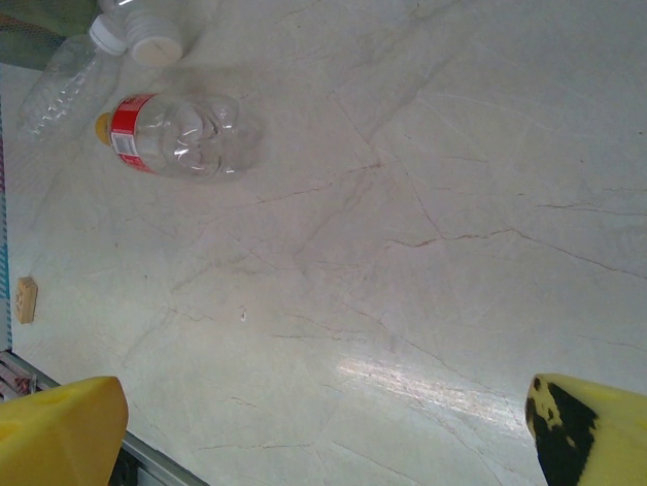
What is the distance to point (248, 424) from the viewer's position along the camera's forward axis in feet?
1.057

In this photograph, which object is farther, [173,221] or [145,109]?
[173,221]

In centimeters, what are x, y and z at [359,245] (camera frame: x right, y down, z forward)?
(2.2, 0.1, 25.3)

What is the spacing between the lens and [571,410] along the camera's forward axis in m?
0.078

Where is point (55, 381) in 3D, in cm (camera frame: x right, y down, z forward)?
(-36.4, 18.8, 54.0)

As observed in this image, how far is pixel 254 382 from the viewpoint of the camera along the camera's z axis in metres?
0.314

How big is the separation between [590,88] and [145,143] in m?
0.263

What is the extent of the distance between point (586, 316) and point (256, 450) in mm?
256

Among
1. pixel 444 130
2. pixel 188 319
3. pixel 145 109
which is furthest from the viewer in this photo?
pixel 188 319

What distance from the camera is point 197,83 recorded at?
33.1 cm

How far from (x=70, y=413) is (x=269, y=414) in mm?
254

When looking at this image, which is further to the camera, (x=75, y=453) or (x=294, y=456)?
(x=294, y=456)

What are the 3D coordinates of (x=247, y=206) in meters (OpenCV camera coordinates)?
(-0.057, -0.027, 0.307)

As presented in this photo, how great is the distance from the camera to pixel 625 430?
0.213 ft

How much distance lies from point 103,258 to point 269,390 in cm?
25.8

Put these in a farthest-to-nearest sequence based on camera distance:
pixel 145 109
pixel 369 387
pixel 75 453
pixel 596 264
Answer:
pixel 145 109, pixel 369 387, pixel 596 264, pixel 75 453

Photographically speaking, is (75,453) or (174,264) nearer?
(75,453)

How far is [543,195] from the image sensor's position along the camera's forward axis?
193 mm

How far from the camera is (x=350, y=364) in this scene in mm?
263

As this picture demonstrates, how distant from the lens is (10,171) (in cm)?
58.2

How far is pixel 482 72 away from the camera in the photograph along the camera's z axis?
8.08 inches

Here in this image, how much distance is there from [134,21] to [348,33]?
0.169m

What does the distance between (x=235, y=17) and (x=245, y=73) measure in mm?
45
